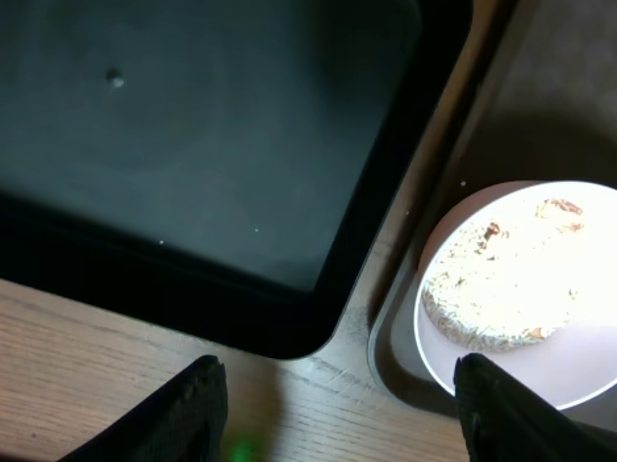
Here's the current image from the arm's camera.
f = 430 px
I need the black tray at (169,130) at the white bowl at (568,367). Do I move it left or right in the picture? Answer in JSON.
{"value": "right"}

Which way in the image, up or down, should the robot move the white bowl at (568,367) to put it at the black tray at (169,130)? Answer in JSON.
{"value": "up"}

